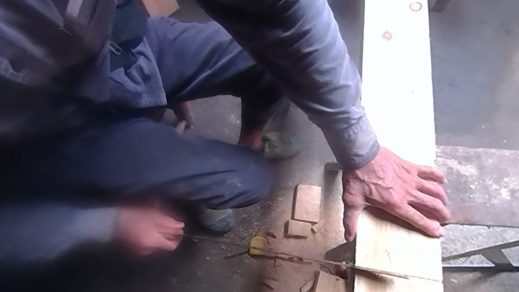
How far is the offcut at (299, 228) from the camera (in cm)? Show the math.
Opposite edges: (284, 225), (310, 229)
Real span ≈ 8.8 cm
Span in pixels = √((310 − 284)² + (229 − 225)²) = 26 px
Focal length ≈ 240 px
Depth = focal length × real span ÷ span in pixels = 240 × 8.8 ÷ 26 = 81.2 cm
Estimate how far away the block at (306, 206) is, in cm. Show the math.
Opposite edges: (307, 184), (307, 222)
Real span ≈ 13.1 cm
Span in pixels = 222 − 184 = 38 px
Depth = focal length × real span ÷ span in pixels = 240 × 13.1 ÷ 38 = 82.7 cm
